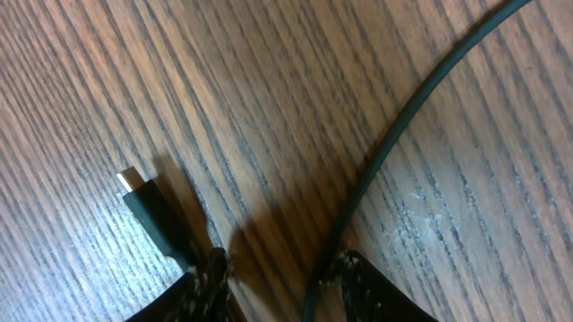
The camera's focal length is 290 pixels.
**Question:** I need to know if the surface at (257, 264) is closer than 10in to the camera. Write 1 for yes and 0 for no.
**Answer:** 1

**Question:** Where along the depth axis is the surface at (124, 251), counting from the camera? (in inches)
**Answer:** 4.1

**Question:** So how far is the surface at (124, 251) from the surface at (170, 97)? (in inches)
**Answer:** 2.3

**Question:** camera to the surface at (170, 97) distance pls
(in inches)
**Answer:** 3.8

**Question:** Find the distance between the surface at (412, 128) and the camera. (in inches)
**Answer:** 3.6

